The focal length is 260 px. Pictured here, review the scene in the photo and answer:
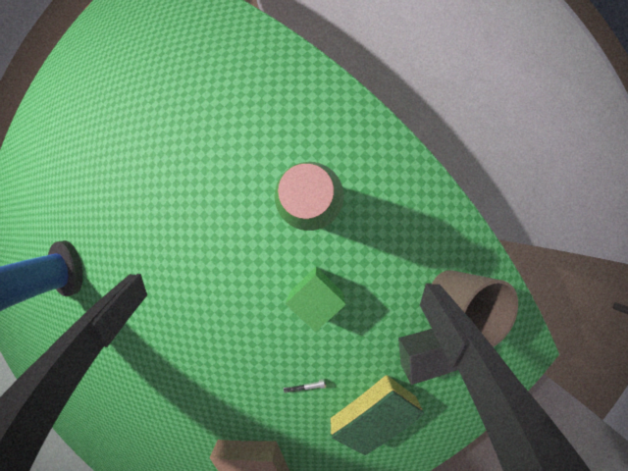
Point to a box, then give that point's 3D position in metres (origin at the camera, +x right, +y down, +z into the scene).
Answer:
[247, 456], at (-0.095, 0.317, 0.277)

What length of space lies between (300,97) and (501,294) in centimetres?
29.9

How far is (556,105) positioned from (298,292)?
0.457 meters

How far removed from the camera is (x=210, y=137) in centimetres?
27.7

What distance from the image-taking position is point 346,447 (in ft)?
1.015

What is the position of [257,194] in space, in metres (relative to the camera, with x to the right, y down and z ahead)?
(-0.061, -0.044, 0.281)

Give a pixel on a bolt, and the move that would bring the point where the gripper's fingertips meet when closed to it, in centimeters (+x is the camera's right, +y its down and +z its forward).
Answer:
(306,387), offset (0.4, 16.7, 20.2)

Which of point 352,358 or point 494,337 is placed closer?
point 494,337

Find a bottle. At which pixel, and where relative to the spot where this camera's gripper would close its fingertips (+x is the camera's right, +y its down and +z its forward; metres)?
[309, 195], offset (0.011, -0.042, 0.054)

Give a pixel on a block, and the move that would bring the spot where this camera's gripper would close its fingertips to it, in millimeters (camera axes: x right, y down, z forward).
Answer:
(423, 357), offset (129, 110, 156)

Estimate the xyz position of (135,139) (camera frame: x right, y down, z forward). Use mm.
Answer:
(-235, -126, 278)

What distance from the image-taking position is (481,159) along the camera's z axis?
538 mm

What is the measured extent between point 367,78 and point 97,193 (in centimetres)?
72.1

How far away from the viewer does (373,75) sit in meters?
0.626

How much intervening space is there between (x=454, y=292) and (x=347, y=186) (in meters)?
0.154

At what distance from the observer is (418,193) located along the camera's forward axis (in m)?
0.277

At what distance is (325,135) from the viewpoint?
10.80 inches

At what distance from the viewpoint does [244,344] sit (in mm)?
297

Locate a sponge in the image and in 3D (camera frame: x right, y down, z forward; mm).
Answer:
[376, 416], at (75, 217, 260)

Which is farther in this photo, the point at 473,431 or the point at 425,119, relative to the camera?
the point at 425,119

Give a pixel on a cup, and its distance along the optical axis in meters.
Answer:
(486, 304), 0.236 meters

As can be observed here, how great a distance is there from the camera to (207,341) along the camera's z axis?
298 mm

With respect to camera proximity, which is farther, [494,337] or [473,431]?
[473,431]
